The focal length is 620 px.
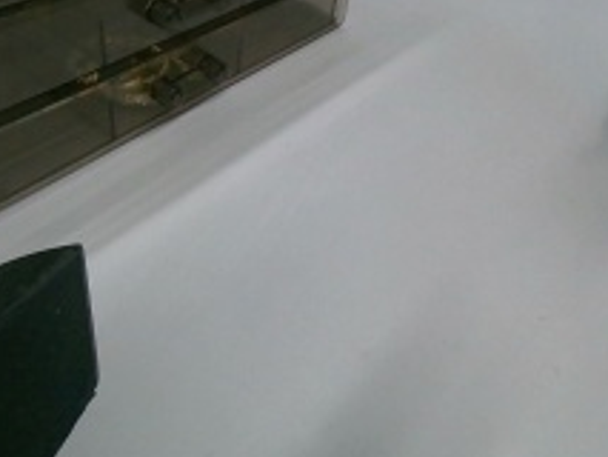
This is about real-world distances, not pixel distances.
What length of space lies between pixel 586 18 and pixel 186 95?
10.85 inches

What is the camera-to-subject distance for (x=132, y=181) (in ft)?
0.810

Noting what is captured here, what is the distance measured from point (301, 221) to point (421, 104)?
0.103m

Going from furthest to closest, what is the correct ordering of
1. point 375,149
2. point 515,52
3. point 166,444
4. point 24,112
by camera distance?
point 515,52, point 375,149, point 24,112, point 166,444

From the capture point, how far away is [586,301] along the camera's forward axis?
24.1 cm

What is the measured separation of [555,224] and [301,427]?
14.8cm

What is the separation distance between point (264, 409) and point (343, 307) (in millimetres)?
48

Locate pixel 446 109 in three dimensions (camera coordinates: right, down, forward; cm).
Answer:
(7.2, -6.0, 30.8)

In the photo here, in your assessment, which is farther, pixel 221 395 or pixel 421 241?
pixel 421 241

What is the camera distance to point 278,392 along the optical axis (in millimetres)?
198

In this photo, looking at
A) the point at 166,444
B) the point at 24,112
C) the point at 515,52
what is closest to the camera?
the point at 166,444

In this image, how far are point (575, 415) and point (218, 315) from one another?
12.7 centimetres

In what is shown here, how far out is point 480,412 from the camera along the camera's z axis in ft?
0.666

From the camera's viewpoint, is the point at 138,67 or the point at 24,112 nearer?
the point at 24,112

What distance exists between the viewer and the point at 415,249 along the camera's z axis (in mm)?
245

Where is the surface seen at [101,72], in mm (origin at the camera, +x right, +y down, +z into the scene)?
(-72, -56, 226)

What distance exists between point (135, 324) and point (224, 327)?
1.13 inches

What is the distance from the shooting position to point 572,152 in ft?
0.986

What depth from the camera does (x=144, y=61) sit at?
9.43 inches

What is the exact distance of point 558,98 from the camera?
1.079 feet

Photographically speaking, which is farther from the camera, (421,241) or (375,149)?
(375,149)

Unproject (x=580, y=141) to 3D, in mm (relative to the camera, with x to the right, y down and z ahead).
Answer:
(142, -45, 308)

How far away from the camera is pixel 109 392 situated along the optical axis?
0.626 ft
